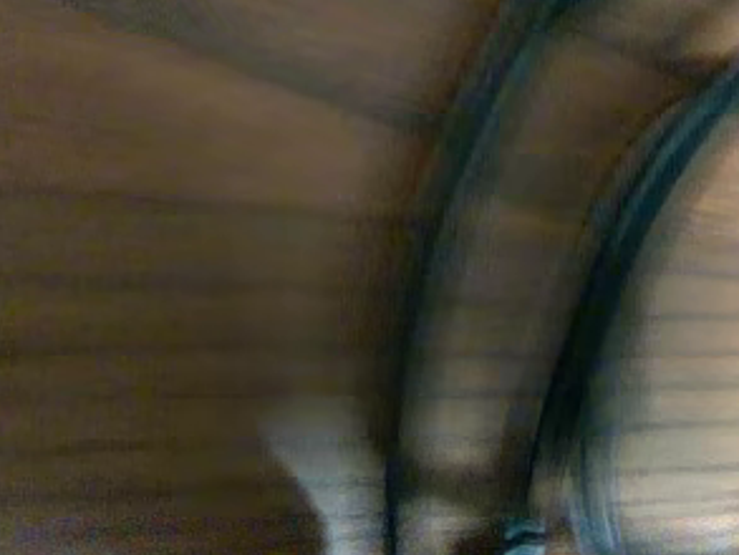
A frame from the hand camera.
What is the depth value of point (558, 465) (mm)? 108 mm.
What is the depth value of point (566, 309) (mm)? 103 mm.
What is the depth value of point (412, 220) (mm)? 93 mm.
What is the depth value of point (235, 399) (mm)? 92 mm.
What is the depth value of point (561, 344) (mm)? 104 mm.
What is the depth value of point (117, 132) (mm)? 82 mm.
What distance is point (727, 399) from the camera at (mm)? 116 mm.
